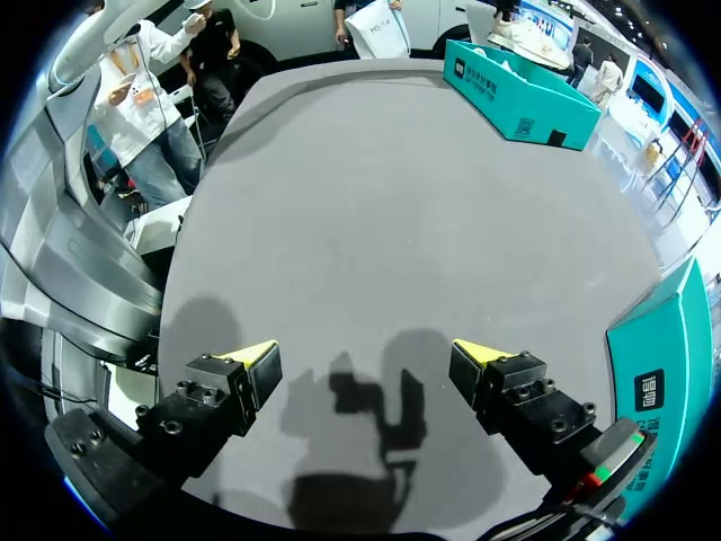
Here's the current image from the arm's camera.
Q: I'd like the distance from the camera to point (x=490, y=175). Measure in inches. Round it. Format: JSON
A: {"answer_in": 13}
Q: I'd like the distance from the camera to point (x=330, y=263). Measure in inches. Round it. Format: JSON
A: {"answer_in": 11}
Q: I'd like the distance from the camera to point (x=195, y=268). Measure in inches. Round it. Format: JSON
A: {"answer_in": 11}
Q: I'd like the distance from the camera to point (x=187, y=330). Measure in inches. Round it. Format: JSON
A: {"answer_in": 9}
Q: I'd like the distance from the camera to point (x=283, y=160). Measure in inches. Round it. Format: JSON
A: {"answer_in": 15}
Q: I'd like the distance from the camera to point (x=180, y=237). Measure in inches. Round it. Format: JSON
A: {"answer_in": 12}
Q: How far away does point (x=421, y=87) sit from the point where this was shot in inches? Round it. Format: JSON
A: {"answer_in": 20}
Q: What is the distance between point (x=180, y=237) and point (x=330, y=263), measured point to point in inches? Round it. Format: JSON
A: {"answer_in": 11}
